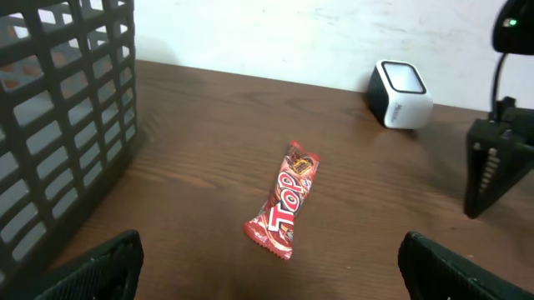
Along the gripper's pointing direction, the candy bar at (284, 209) lies ahead of the fingertips by 16cm.
